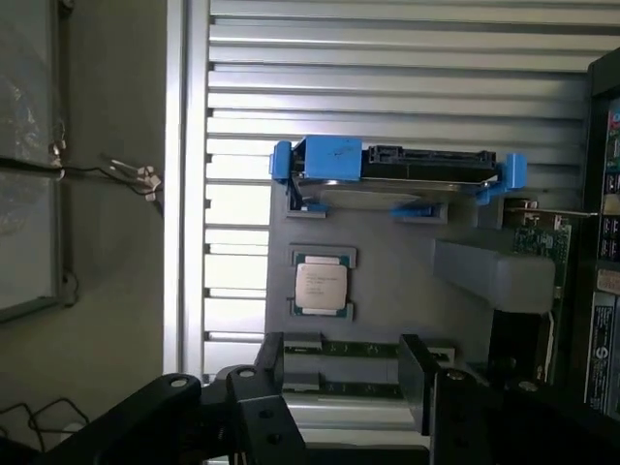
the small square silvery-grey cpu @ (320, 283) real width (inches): 1.7
